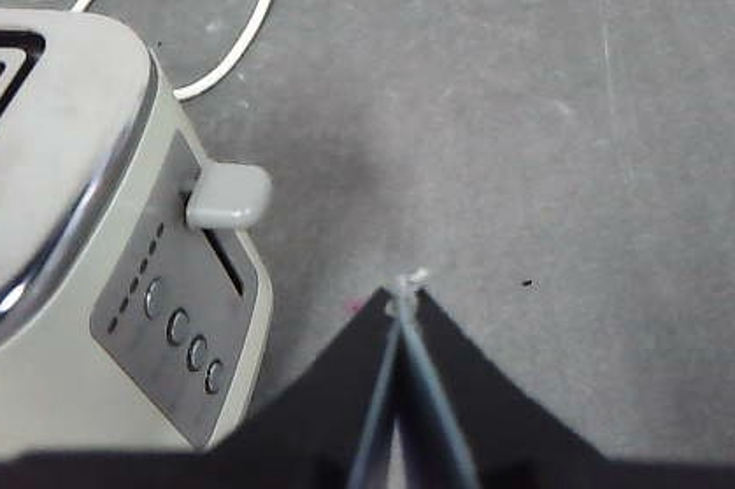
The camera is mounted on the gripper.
Operator: So is the grey button at [214, 379] left of the fingers, or right of them?
Robot: left
Operator: Please estimate how far the grey button at [214, 379] lies ahead of the gripper tips along its pointing axis.
Robot: roughly 15.2 centimetres
Operator: Operator here: in the gripper camera, should I jog up or down to aim at the grey button at [214, 379]?
Robot: down
